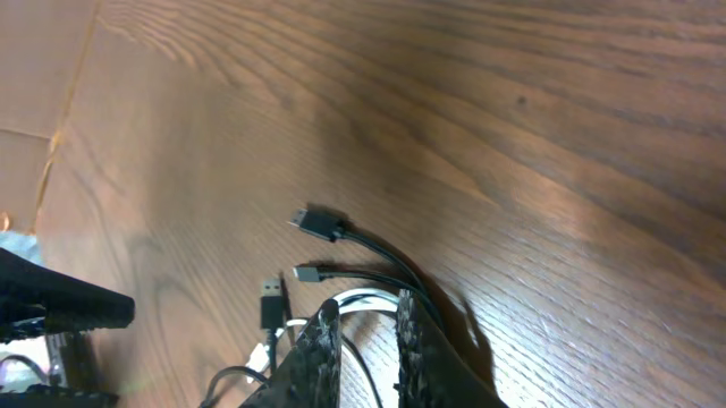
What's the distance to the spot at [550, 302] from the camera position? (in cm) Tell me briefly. The camera sees the spot at [550, 302] at a depth of 14.8 cm.
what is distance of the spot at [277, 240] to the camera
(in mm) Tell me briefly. From the viewpoint of this photo, the spot at [277, 240] is 261 mm away.
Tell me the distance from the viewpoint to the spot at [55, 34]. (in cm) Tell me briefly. From the lens, the spot at [55, 34] is about 68.1 cm away.
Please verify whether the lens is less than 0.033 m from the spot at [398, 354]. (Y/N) N
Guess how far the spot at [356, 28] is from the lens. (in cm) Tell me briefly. Looking through the camera, the spot at [356, 28] is about 24.0 cm away.
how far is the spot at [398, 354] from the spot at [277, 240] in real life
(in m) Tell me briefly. Taking depth into account, the spot at [277, 240] and the spot at [398, 354] are 0.200 m apart.
